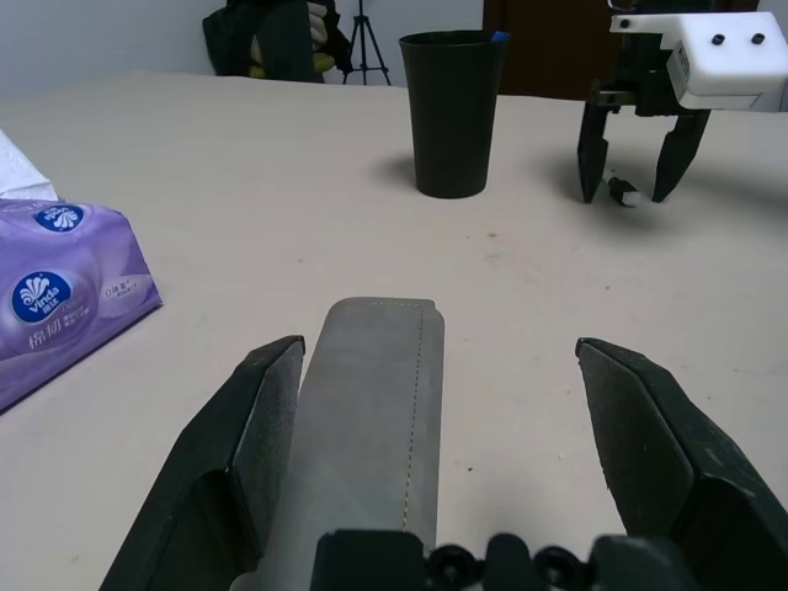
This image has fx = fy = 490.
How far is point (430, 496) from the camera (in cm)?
15.8
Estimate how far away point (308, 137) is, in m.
0.557
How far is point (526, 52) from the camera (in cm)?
196.1
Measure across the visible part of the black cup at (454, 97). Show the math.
True size ≈ 13.3 cm
Opposite edges: (454, 31), (454, 197)
Size in the image = 197 - 31 = 166 px
